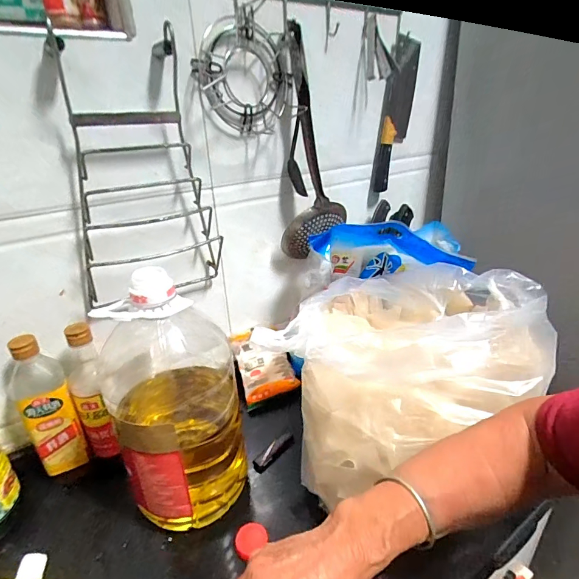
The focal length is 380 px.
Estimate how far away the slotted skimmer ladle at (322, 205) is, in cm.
67.0
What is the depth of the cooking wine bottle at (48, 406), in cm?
54.0
